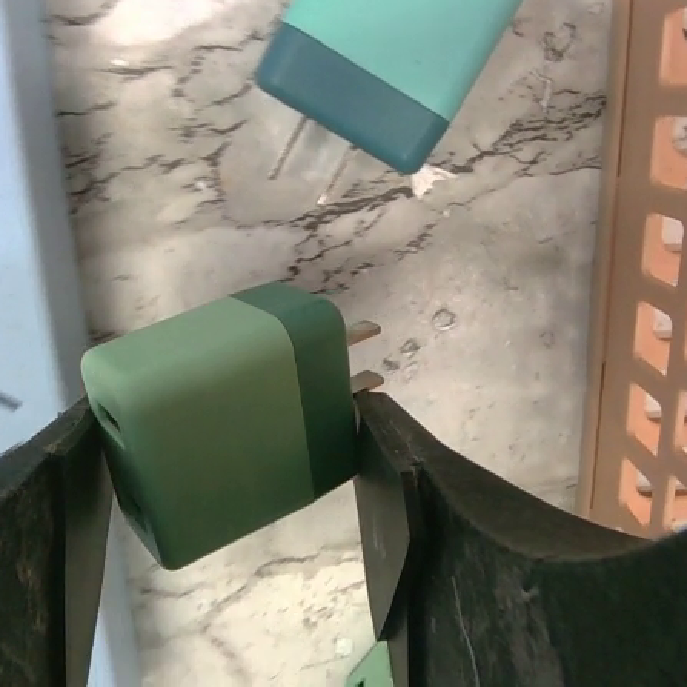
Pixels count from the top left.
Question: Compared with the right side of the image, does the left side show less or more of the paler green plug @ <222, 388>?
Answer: more

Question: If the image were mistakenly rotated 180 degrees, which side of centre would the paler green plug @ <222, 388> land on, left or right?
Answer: right

